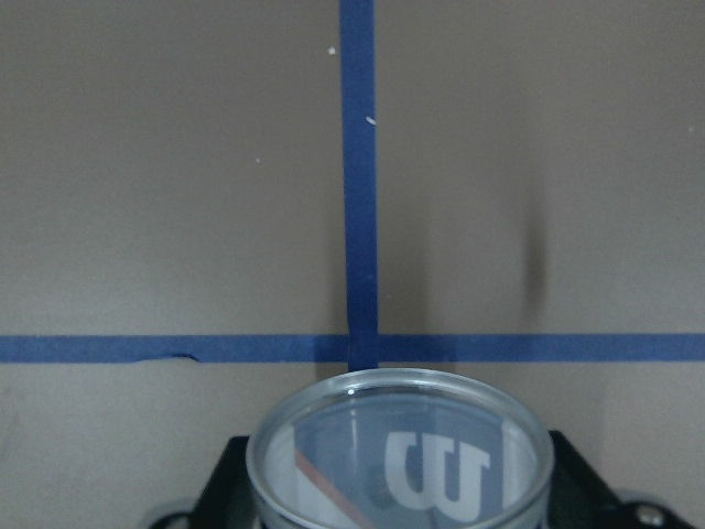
Which sits further from the lens, the point at (14, 405) or the point at (596, 499)?
A. the point at (596, 499)
B. the point at (14, 405)
-> B
Distance of the point at (359, 463) from the lens?
A. 100.2 cm
B. 14.0 cm
C. 27.0 cm
D. 52.0 cm
-> B
Next, the distance between the point at (451, 285) and the point at (532, 308).
A. 0.8 cm
B. 1.4 cm
C. 2.6 cm
-> C
From the camera, how far is the point at (451, 285)?
A. 15.6 cm
B. 33.0 cm
-> A
How far is the point at (532, 308) from me, looking through this camera?
A. 9.0 cm
B. 15.7 cm
-> B
what is distance of the point at (271, 173) to the camera
A. 10.4 cm
B. 14.9 cm
C. 7.3 cm
-> B
